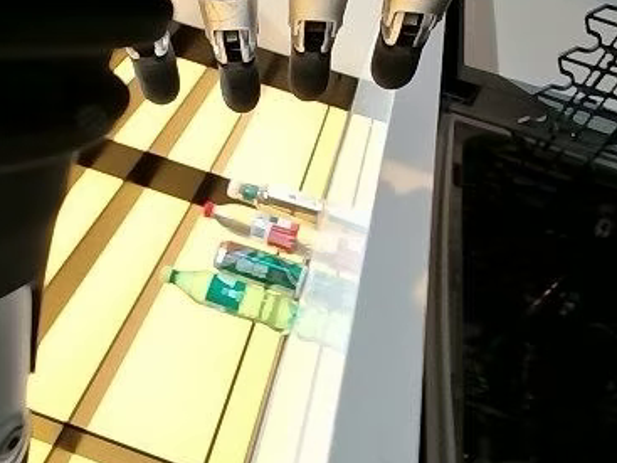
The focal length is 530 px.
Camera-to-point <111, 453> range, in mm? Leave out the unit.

821

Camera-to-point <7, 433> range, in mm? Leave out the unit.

76

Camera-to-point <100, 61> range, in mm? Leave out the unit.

63

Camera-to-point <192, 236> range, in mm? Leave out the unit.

986

